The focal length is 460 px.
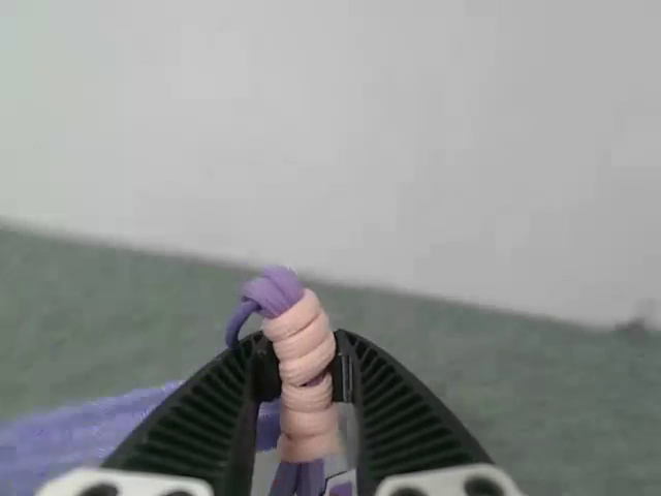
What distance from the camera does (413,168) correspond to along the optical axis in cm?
44.8

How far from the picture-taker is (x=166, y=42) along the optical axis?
379 millimetres

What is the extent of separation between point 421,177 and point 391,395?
0.38 metres

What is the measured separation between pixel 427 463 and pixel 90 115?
43.8cm

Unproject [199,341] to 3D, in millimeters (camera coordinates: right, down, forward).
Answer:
(-135, 88, 445)

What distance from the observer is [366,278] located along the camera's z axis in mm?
524

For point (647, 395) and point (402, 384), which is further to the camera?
point (647, 395)

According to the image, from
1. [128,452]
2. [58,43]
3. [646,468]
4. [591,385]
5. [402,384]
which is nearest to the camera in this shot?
[128,452]

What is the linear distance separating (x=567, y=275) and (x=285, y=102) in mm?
360

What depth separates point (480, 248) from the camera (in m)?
0.50

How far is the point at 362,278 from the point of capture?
0.52m

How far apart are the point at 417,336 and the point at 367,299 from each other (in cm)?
7.1

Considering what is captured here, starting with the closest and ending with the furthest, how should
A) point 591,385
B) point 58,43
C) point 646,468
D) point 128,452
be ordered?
point 128,452 → point 58,43 → point 646,468 → point 591,385

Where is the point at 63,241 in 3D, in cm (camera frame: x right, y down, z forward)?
(-30.8, -0.8, 51.9)

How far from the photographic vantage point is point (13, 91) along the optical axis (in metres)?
0.40

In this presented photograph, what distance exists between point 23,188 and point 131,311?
0.16 m

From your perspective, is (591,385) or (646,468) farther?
(591,385)

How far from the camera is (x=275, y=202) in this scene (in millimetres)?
468

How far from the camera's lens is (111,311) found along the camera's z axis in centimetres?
45.5

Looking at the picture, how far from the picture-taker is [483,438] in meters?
0.42

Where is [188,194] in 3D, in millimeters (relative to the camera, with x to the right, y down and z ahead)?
(-151, -53, 463)

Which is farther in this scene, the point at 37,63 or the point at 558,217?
the point at 558,217

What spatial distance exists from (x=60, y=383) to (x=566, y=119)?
0.49 m
